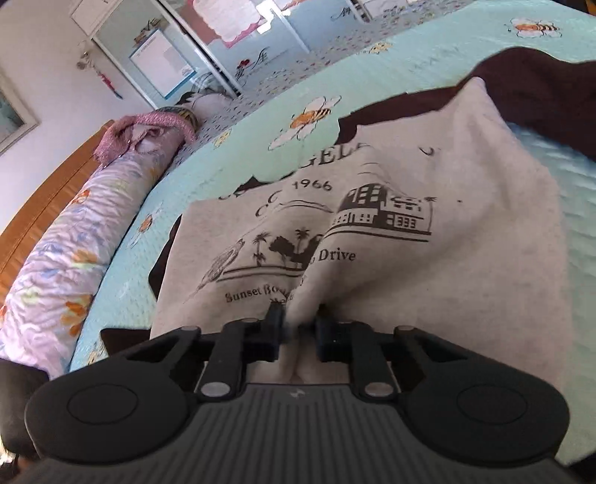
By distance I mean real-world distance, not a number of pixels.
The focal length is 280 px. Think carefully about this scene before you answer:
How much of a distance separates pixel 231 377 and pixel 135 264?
26.23 inches

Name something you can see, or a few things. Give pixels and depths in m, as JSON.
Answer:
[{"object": "flowered bolster", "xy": [71, 238], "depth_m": 0.683}]

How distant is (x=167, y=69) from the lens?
75.02 inches

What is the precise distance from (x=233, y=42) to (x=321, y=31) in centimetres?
72.2

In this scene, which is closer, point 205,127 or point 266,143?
point 266,143

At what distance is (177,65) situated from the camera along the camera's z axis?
188.9cm

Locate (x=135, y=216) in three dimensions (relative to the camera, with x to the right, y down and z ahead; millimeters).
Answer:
(-642, -107, 951)

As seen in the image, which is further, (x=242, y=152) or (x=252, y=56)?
(x=252, y=56)

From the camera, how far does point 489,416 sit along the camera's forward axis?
0.041 meters

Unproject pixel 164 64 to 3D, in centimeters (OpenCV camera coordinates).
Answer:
(-118.9, -157.6, 186.1)

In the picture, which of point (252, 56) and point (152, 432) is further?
point (252, 56)

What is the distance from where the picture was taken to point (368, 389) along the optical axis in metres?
0.056

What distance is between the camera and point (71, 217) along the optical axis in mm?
733

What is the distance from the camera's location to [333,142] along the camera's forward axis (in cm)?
39.1

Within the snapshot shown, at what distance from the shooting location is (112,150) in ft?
3.074

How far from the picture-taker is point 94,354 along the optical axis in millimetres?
447

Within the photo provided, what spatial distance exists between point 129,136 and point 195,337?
132.9 centimetres

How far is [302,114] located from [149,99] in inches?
91.71
